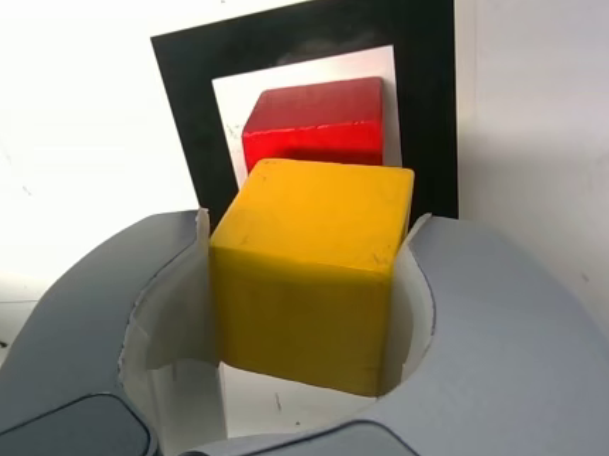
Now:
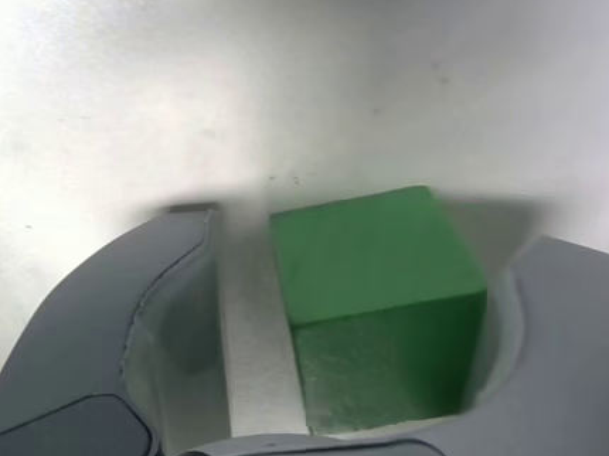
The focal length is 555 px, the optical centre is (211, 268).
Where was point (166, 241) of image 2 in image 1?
moved
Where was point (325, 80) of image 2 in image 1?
out of view
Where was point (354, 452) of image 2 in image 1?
on the gripper
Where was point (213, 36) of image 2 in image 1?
out of view
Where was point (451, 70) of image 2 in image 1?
out of view
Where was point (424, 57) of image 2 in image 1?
out of view
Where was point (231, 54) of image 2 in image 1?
out of view
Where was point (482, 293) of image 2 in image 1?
on the gripper
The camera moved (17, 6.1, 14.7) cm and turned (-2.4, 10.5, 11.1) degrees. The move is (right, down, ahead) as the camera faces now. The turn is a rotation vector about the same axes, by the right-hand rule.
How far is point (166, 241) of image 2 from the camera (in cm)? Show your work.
In image 1: it moved, so can't triangulate
Estimated depth ≈ 10.7 cm
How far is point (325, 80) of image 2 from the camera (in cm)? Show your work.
In image 1: out of view, so can't triangulate
Estimated depth ≈ 11.8 cm
